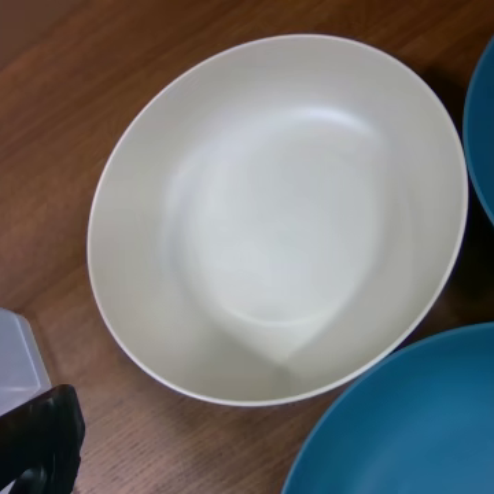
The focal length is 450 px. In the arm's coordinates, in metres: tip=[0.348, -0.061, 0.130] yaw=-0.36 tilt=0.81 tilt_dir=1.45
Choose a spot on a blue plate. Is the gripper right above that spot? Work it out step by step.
Blue plate: at (406, 438)
Where the gripper would land: (366, 408)
Error right in the image ≈ 0.015 m
Error up in the image ≈ -0.012 m
Image right, in the arm's axes = (cos(yaw), sin(yaw)) = (cos(-0.36), sin(-0.36)) = (0.936, -0.352)
Image up, in the arm's axes = (-sin(yaw), cos(yaw)) = (0.352, 0.936)
Move = error right × image right + error up × image up = 0.015 × (0.936, -0.352) + (-0.012) × (0.352, 0.936) = (0.010, -0.017) m
Target = tip + move = (0.348, -0.061) + (0.010, -0.017) = (0.358, -0.078) m
Length of the move = √(0.010² + (-0.017)²) = 0.01972 m
Lined up (within 0.02 m)? 0.01972 < 0.02, so yes
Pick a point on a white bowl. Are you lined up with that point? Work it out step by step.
White bowl: at (280, 201)
Where the gripper would land: (366, 408)
Error right in the image ≈ -0.052 m
Error up in the image ≈ 0.121 m
Image right, in the arm's axes = (cos(yaw), sin(yaw)) = (cos(-0.36), sin(-0.36)) = (0.936, -0.352)
Image up, in the arm's axes = (-sin(yaw), cos(yaw)) = (0.352, 0.936)
Move = error right × image right + error up × image up = -0.052 × (0.936, -0.352) + 0.121 × (0.352, 0.936) = (-0.006, 0.132) m
Target = tip + move = (0.348, -0.061) + (-0.006, 0.132) = (0.342, 0.071) m
Length of the move = √((-0.006)² + 0.132²) = 0.132 m
Lined up (within 0.02 m)? 0.132 ≥ 0.02, so no
